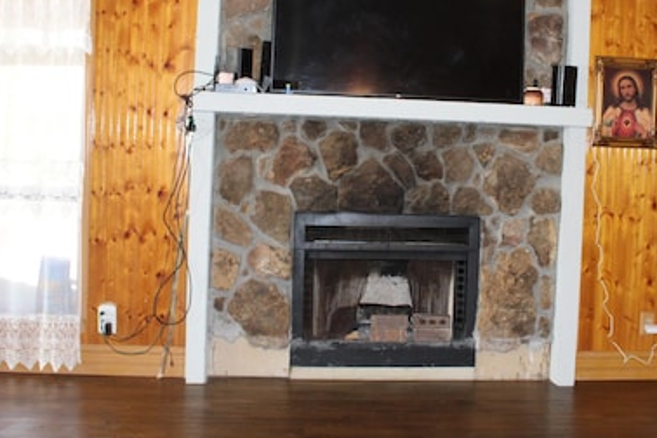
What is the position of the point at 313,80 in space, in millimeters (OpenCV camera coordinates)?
(-73, -714, 3440)

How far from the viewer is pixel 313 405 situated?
3.30m

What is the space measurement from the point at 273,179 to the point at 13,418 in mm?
1598

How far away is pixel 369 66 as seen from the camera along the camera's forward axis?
3.44m

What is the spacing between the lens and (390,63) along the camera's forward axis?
11.3 ft

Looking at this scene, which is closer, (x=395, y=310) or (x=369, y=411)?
(x=369, y=411)

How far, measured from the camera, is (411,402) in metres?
3.35

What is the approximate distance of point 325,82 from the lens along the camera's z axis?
135 inches

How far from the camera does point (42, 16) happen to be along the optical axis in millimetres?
3594

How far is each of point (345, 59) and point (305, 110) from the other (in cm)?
37

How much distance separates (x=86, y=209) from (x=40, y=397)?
0.95 m

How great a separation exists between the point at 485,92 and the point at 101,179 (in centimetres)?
210

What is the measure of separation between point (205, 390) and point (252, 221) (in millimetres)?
883

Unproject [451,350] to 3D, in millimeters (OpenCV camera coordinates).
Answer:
(679, 720, 3701)

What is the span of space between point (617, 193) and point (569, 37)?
922 millimetres

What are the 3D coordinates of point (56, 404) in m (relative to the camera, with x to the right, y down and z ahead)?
(-1.26, 0.85, 3.34)

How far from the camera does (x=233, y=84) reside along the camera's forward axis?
344cm

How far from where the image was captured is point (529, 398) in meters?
3.41

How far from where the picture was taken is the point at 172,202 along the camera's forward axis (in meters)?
3.68
